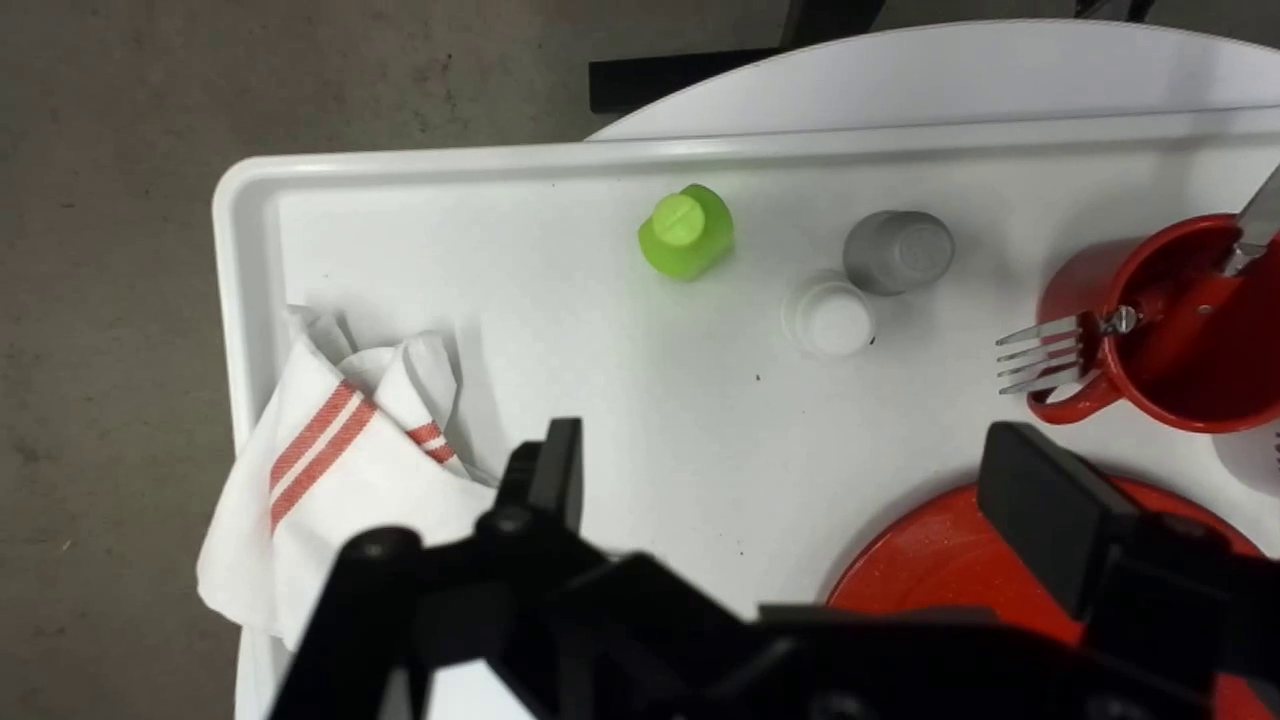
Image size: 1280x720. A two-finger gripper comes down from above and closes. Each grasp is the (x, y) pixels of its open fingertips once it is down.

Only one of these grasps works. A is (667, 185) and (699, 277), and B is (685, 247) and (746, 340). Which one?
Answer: A

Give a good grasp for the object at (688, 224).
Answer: [[655, 183], [712, 279]]

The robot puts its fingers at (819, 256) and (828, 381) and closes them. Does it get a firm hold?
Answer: Yes

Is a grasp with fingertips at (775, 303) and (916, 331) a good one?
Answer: No

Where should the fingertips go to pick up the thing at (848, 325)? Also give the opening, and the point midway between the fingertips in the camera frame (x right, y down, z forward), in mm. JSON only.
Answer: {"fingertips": [[824, 385], [830, 251]], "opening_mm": 65, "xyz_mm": [90, -20, 355]}

